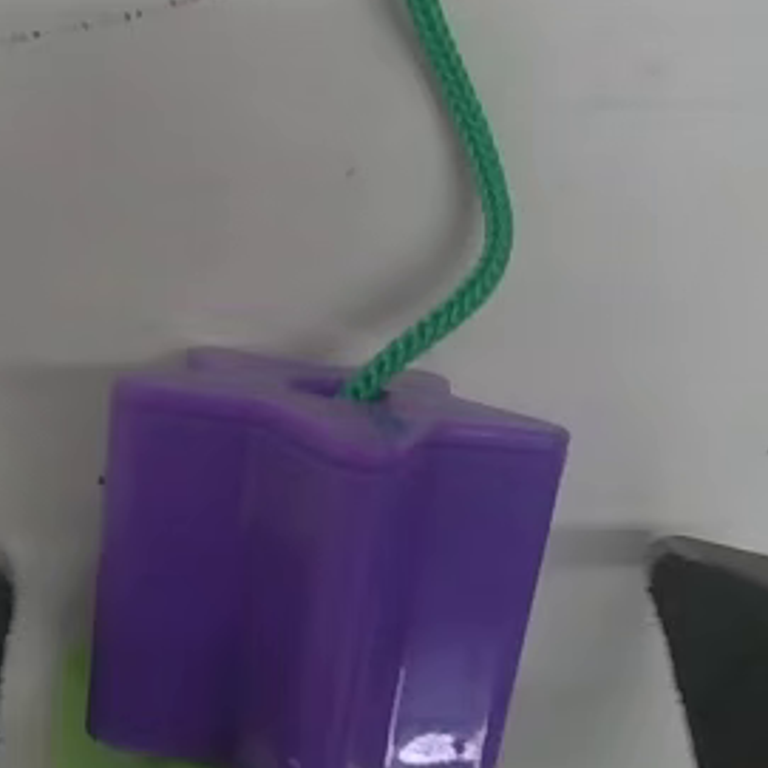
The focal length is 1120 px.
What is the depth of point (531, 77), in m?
0.10
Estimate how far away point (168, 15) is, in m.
0.10
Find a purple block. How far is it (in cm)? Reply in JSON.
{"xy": [324, 556], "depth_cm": 7.7}
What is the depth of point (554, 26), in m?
0.10
